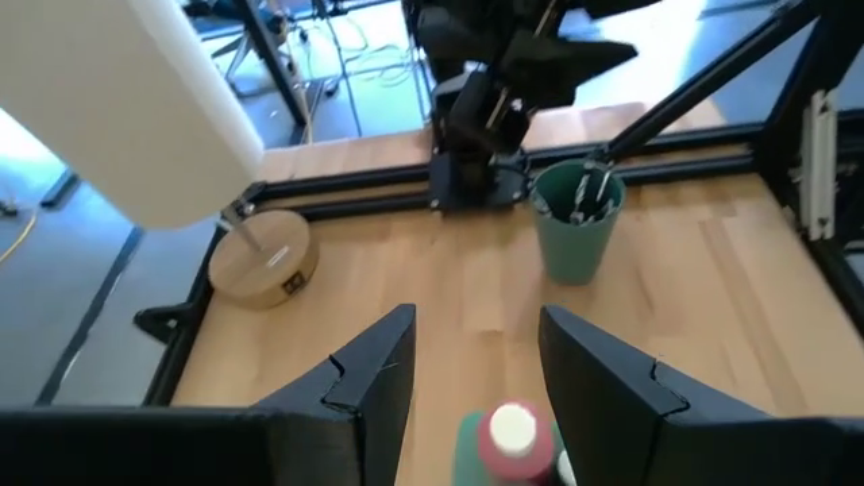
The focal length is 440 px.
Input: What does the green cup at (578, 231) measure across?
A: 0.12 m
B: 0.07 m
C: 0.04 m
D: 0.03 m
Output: B
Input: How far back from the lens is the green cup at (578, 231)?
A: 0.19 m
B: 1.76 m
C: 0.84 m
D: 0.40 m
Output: D
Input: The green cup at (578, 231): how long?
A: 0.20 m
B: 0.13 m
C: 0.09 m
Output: B
